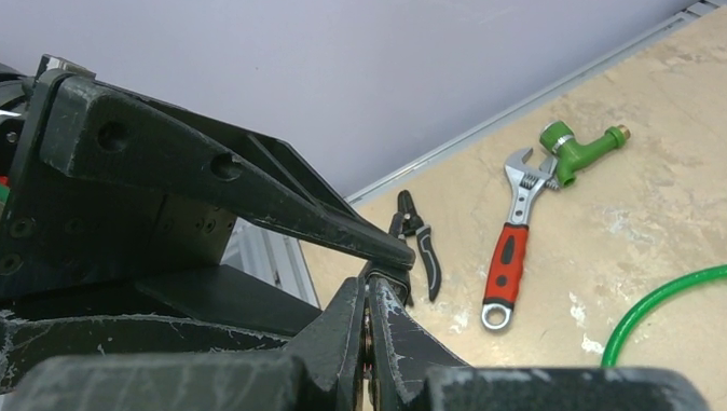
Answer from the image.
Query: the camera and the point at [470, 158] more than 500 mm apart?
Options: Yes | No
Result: Yes
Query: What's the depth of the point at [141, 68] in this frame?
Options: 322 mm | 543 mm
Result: 543 mm
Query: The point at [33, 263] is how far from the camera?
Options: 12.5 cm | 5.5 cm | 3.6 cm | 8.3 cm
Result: 12.5 cm
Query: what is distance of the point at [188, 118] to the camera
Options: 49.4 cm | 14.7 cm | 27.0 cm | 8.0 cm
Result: 14.7 cm
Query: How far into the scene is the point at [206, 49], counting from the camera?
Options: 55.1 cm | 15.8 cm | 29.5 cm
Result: 55.1 cm
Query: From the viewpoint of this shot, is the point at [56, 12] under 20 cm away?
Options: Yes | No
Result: No
